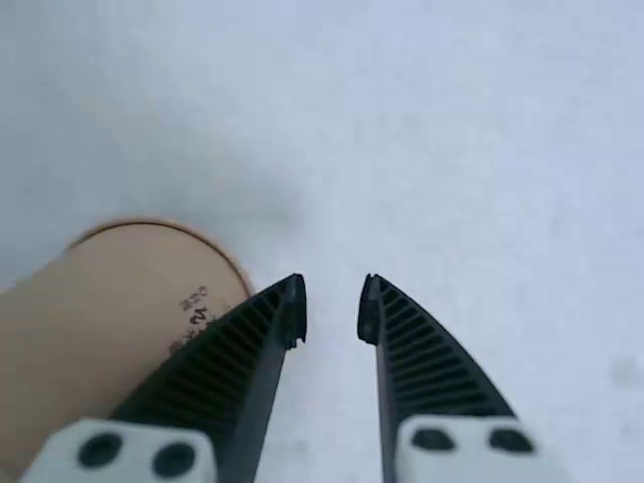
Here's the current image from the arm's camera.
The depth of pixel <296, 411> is 19.5 cm.
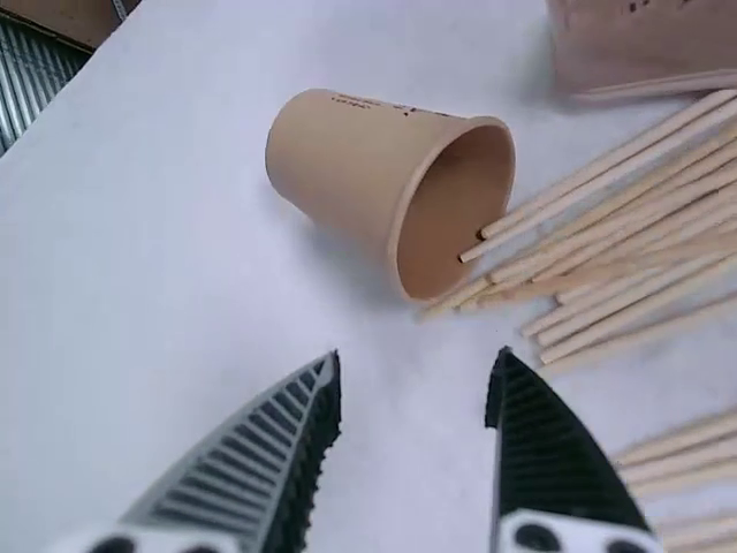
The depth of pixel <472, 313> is 23.3 cm.
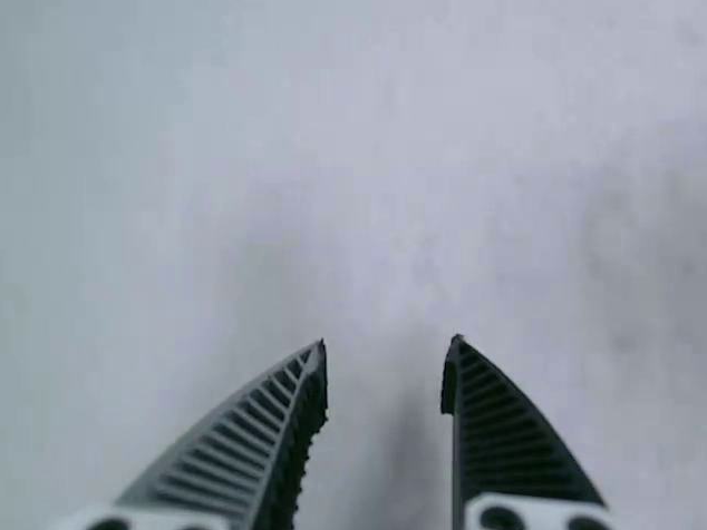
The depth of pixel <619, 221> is 16.1 cm.
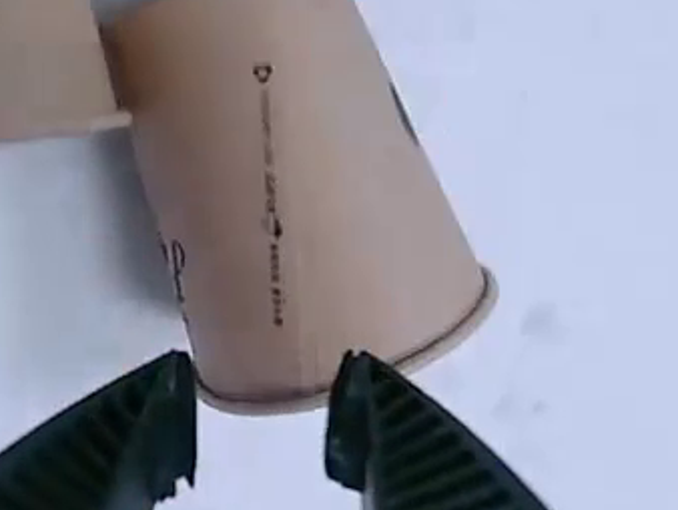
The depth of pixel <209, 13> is 17.6 cm.
